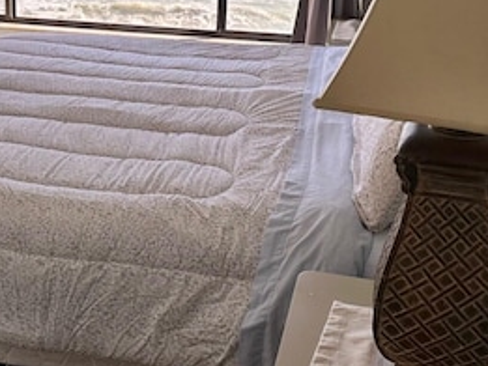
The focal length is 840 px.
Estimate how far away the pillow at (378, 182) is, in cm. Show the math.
Opposite edges: (379, 118), (373, 233)
Actual size: about 25.3 cm
Size in pixels = sqrt((379 - 373)^2 + (233 - 118)^2) = 115 px
Distance from the camera = focal length * actual size / size in pixels = 840 * 25.3 / 115 = 184.8 cm
